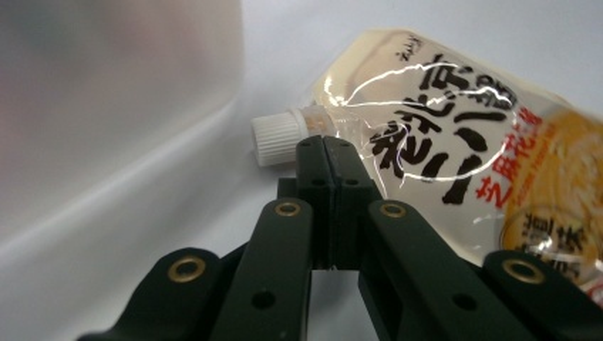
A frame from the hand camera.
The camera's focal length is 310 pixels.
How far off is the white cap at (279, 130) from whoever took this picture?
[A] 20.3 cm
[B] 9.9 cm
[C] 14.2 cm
[B] 9.9 cm
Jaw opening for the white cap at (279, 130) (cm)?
1.7 cm
